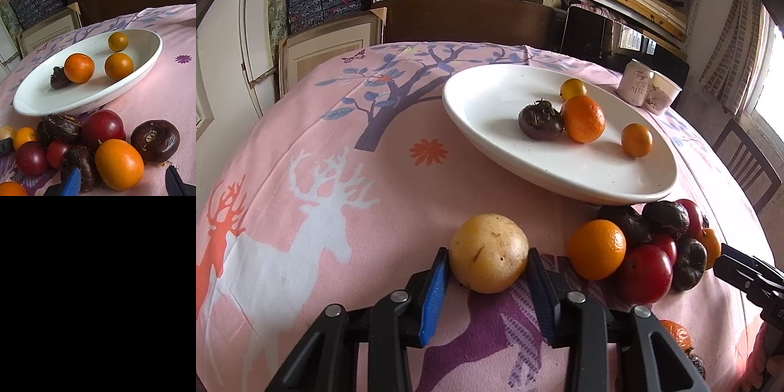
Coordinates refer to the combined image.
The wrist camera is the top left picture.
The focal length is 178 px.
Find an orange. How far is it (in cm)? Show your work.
Pixel: (119, 164)
Edges: (108, 140), (130, 188)
Apparent span = √((130 - 108)² + (188 - 140)²) = 53 px
Physical span ≈ 3.9 cm
Depth = focal length · physical span / apparent span = 178 · 3.9 / 53 = 13.1 cm
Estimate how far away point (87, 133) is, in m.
0.150
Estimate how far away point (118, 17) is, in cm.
51.5
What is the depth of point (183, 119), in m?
0.168
